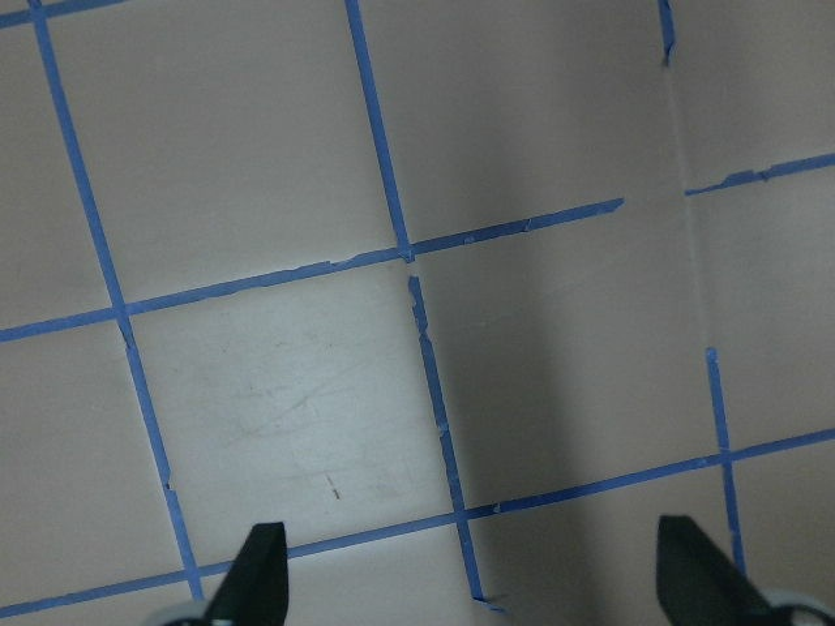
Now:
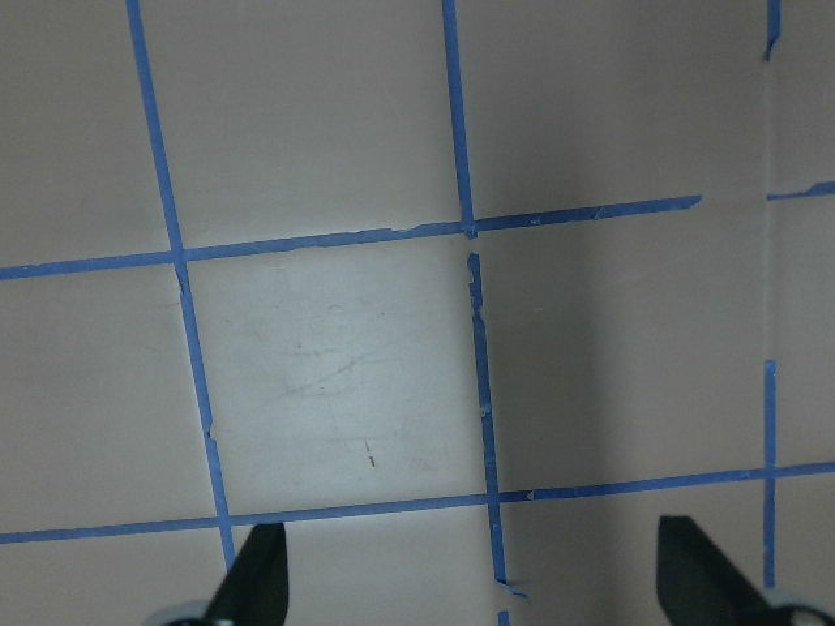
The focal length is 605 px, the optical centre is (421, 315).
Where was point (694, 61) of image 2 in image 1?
[599, 74]
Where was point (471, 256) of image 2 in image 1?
[411, 279]
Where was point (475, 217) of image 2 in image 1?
[410, 241]
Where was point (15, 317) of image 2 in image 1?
out of view
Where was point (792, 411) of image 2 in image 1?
[738, 395]
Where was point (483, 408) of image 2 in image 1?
[440, 428]
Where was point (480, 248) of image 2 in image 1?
[419, 271]
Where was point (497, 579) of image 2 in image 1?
[474, 597]
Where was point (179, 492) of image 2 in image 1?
[144, 549]
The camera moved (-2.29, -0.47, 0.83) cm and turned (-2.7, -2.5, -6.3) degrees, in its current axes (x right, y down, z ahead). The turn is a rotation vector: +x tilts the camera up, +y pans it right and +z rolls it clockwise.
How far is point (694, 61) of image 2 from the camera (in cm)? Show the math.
Match in image 1: (599, 74)
Lens distortion: small
With the camera's turn undone = (599, 74) rotated by (2.7, 2.5, 6.3) degrees = (660, 60)
Disparity in x = 660 - 694 = -34 px
Pixels from centre = 660 - 421 = 239 px
Depth = (focal length × move right - pixels from centre × move ahead) / disparity = (605 × (-2.29) - 239 × 0.83) / (-34) = (-1385.45 - 198.37) / (-34) = -1583.82 / (-34) = 46.6 cm
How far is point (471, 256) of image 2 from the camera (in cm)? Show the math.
Match in image 1: (411, 279)
Lens distortion: small
With the camera's turn undone = (411, 279) rotated by (2.7, 2.5, 6.3) degrees = (443, 251)
Disparity in x = 443 - 471 = -28 px
Pixels from centre = 443 - 421 = 22 px
Depth = (focal length × move right - pixels from centre × move ahead) / disparity = (605 × (-2.29) - 22 × 0.83) / (-28) = (-1385.45 - 18.26) / (-28) = -1403.71 / (-28) = 50.1 cm
